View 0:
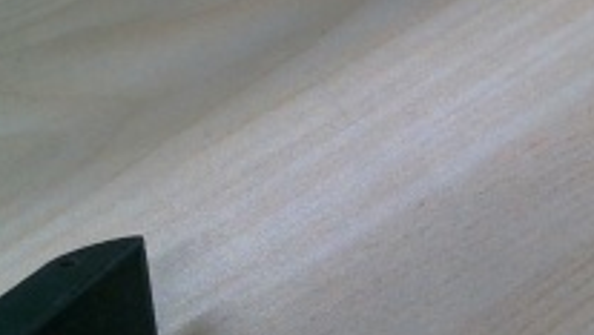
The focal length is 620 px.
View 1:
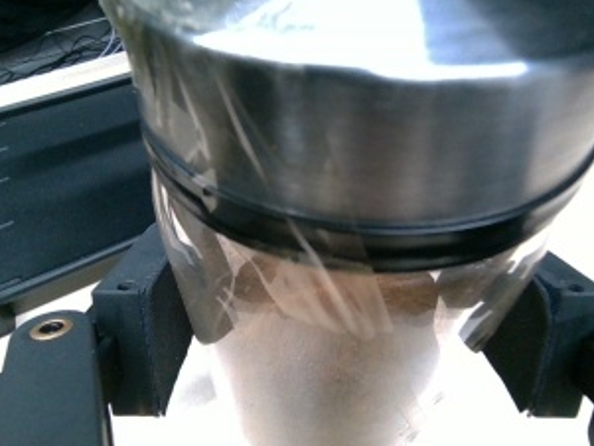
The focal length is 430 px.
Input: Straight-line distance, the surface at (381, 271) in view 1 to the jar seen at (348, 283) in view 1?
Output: It comes to 0.5 centimeters.
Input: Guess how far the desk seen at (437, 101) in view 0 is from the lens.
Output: I'd say 17.3 centimeters.
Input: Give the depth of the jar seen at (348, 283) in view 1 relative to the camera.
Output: About 5.5 centimeters.
